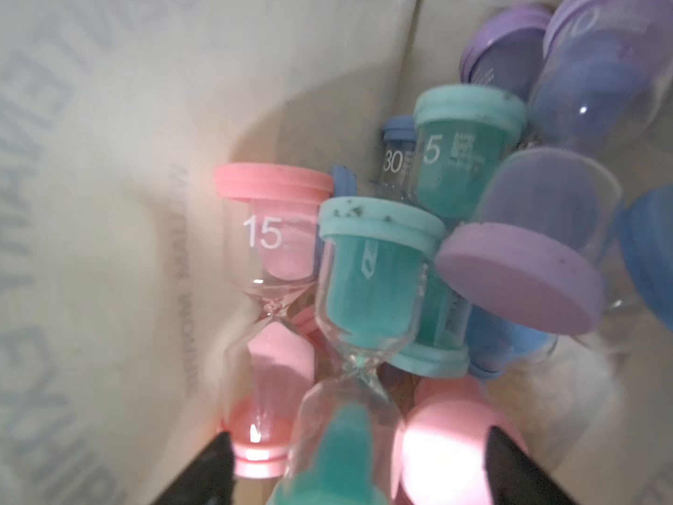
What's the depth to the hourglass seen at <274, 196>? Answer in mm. roughly 105 millimetres
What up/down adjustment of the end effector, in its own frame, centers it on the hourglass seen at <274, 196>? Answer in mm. 58 millimetres up
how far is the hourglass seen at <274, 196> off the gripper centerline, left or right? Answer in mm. 26 millimetres to the left
